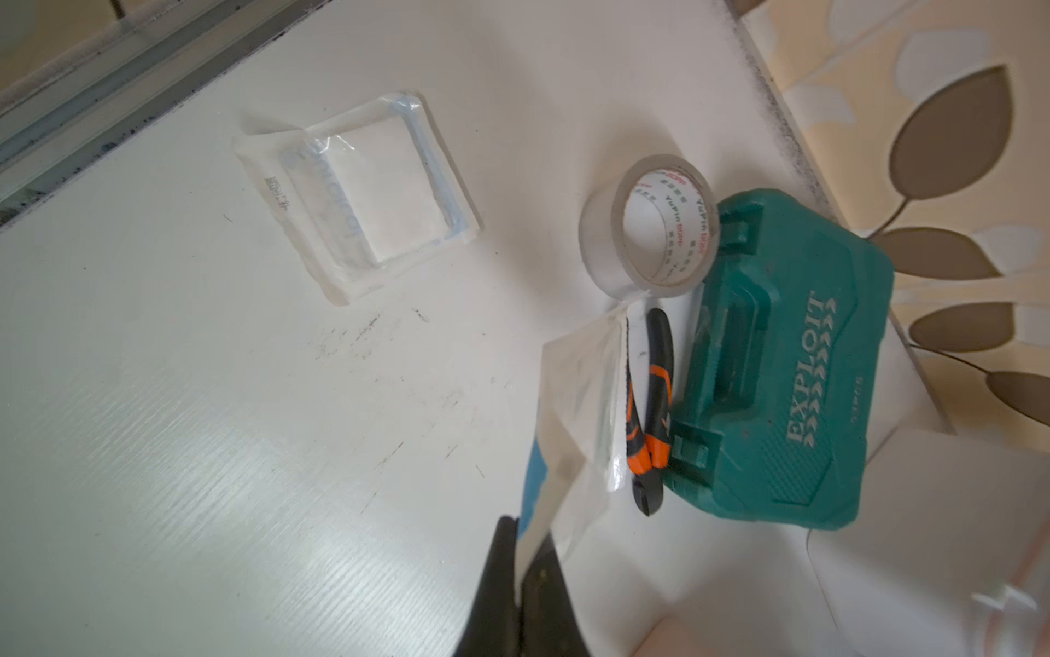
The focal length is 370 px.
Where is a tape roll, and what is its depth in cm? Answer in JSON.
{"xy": [651, 226], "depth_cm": 31.2}
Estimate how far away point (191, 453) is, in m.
0.21
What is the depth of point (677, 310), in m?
0.32
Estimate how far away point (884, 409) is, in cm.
43.3
